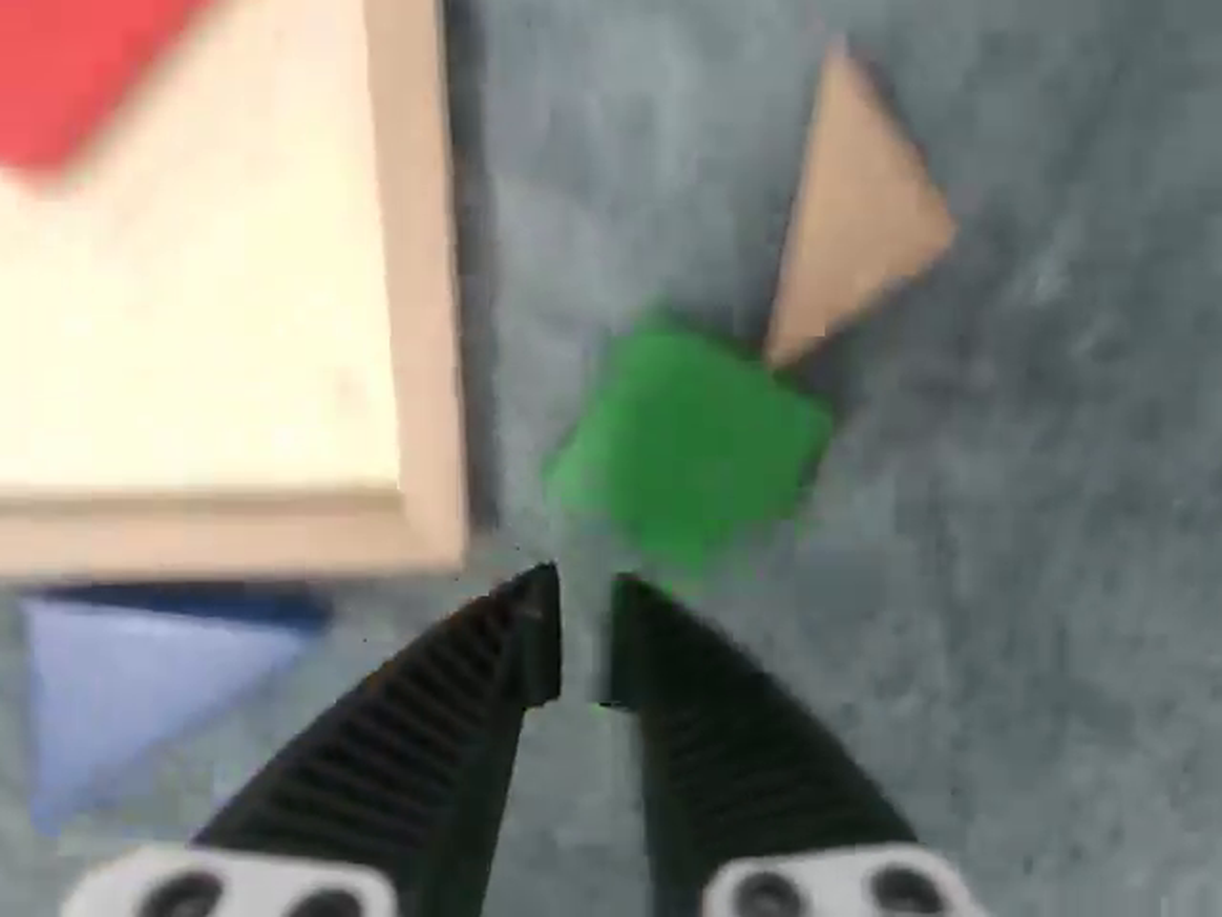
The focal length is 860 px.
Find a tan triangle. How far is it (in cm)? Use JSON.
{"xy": [858, 213], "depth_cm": 13.0}
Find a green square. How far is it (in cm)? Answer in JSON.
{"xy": [688, 446], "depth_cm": 13.7}
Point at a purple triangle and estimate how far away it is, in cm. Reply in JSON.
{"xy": [134, 669], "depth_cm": 14.6}
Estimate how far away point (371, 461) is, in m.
0.146
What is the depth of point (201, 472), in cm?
14.5
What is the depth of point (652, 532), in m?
0.141
